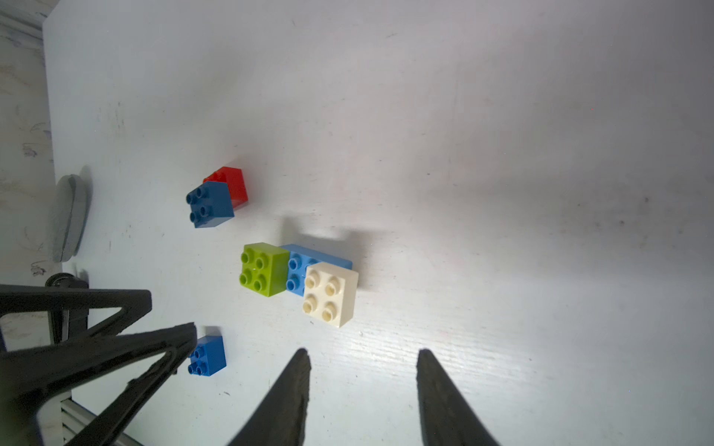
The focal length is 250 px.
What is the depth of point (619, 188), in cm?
12.8
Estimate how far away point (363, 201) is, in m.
0.19
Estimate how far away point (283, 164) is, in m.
0.22
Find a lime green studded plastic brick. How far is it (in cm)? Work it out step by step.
Position in the image: (264, 276)
Opposite edges: (242, 267), (287, 272)
Size in pixels = √((287 - 242)² + (272 - 267)²) = 45 px
Physical size ≈ 3.7 cm
Depth = focal length × physical size / size in pixels = 250 × 3.7 / 45 = 20.6 cm
